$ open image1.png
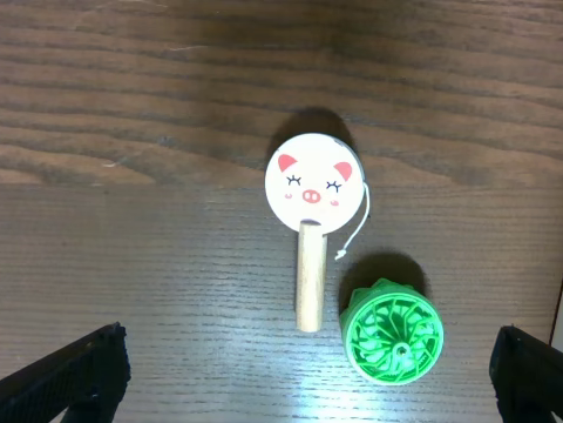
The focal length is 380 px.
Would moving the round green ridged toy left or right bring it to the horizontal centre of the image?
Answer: left
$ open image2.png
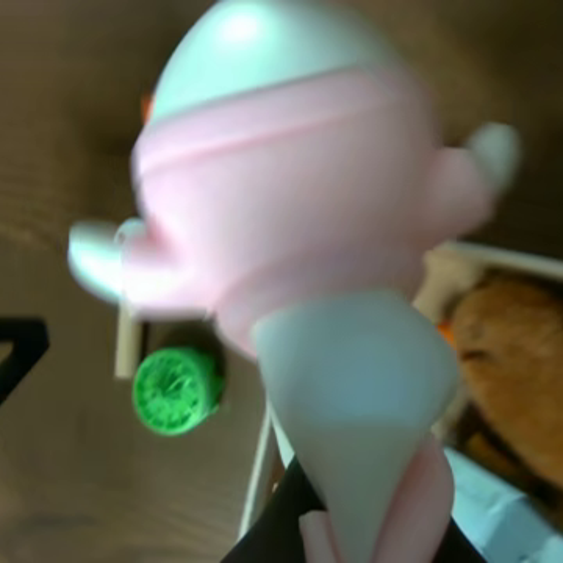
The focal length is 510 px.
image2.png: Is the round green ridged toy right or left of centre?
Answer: left
